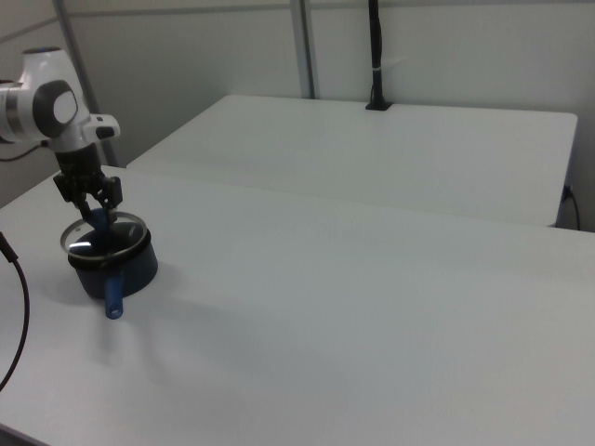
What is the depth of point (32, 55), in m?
0.937
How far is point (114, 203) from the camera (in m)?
1.110
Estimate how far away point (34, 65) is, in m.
0.930
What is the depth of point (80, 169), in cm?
106.1
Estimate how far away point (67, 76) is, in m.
0.975
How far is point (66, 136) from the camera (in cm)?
101.4
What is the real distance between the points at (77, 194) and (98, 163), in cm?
8.6
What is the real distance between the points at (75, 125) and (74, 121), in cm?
0.8
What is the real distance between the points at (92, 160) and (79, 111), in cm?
9.9
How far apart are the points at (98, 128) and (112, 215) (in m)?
0.185
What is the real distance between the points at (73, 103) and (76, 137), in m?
0.078
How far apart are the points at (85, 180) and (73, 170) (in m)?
0.044
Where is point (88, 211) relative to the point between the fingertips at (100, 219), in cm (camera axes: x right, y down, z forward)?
-2.7, -1.7, 0.5
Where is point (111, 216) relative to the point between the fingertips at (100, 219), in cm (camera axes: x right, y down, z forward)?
3.0, -0.7, -2.7
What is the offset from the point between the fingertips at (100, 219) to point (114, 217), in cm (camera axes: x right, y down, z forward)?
3.6, -0.4, -2.2
